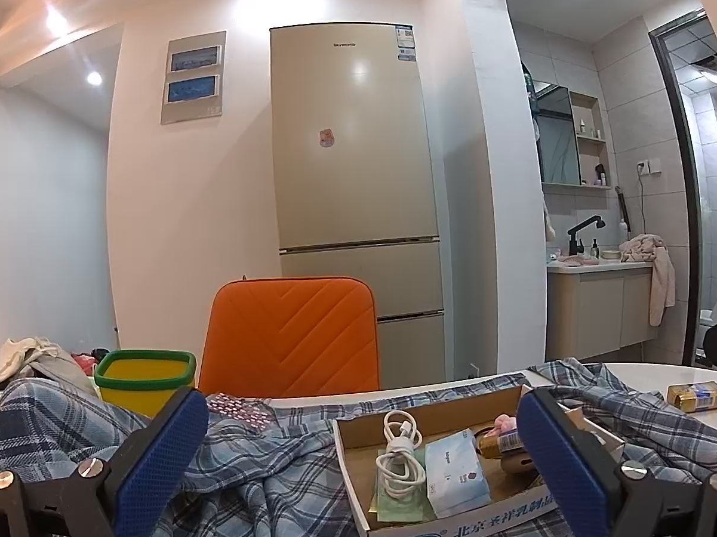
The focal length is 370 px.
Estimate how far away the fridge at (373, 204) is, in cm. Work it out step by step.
Actual size ≈ 50.8 cm
Endpoints: (277, 211), (434, 200)
Size in pixels = sqrt((434 - 277)^2 + (211 - 200)^2) = 157 px
Distance = focal length * actual size / size in pixels = 370 * 50.8 / 157 = 119.7 cm
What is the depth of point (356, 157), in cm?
112.8
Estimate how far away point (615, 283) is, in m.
1.370
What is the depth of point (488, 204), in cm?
132.5
